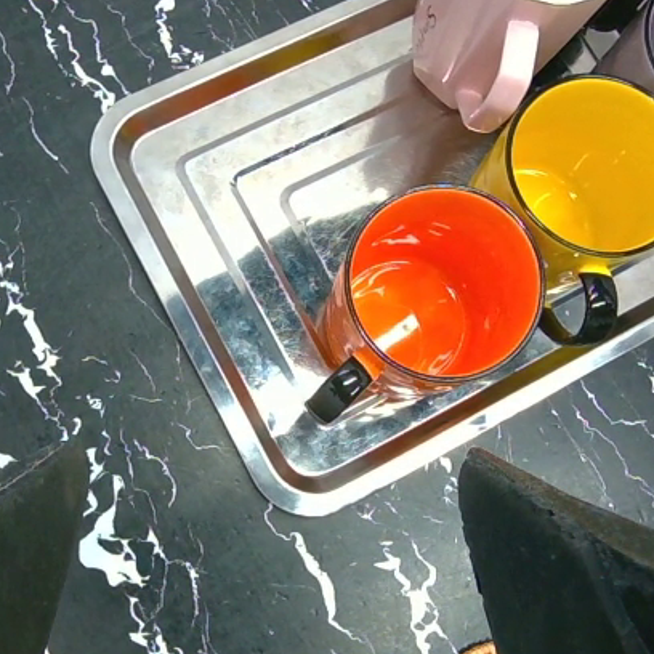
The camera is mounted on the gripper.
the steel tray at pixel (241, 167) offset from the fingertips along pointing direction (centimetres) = 24.7
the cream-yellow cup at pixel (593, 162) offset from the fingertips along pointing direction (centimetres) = 22.0
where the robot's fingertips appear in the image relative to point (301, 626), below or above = above
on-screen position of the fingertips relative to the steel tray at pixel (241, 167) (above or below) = below
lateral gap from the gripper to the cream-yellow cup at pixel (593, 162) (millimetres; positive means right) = +167
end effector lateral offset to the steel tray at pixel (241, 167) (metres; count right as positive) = -0.021
